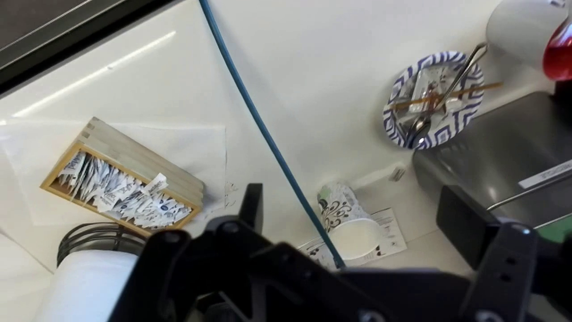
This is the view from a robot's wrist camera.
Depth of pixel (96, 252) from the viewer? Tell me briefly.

Looks like 495 mm.

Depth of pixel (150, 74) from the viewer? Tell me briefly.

Looks like 408 mm.

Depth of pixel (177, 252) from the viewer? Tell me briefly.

Looks like 100 mm.

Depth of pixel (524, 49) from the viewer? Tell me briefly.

Looks like 406 mm.

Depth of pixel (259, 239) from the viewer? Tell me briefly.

Looks like 108 mm.

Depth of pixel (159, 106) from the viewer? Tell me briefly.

Looks like 434 mm.

